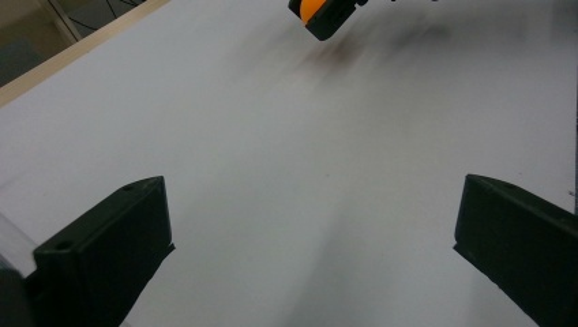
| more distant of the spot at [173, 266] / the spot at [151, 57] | The spot at [151, 57]. |
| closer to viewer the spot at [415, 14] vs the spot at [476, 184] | The spot at [476, 184]. |
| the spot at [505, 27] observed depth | 32.0 centimetres. |
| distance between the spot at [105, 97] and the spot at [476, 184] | 34.6 centimetres. |
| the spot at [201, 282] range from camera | 17.8 centimetres. |
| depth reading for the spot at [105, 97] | 31.1 centimetres. |
